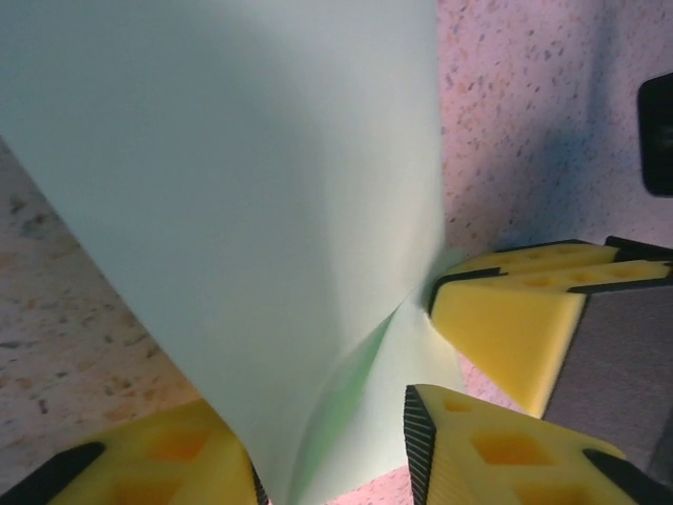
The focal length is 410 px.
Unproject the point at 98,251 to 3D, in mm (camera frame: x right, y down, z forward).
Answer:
(-42, 0, 72)

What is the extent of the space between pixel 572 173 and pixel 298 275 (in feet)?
0.501

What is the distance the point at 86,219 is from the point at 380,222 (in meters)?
0.070

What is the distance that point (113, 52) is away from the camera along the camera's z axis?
6.5cm

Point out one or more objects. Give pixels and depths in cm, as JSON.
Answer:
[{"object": "paper", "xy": [231, 210], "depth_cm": 8.5}]

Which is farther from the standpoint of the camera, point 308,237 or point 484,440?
point 308,237

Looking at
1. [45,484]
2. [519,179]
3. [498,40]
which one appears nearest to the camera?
[45,484]

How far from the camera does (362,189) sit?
4.17 inches

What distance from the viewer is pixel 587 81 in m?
0.170

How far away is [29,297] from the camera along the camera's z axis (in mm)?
67

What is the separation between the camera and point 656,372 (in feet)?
0.338

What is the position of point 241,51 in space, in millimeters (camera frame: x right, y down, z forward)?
(-18, -38, 77)

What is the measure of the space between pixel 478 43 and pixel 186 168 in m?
0.094

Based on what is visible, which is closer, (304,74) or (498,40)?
(304,74)

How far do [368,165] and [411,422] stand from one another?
0.202ft

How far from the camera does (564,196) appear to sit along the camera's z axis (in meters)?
0.188

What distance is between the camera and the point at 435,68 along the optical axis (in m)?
0.112

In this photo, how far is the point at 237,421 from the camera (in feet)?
0.234
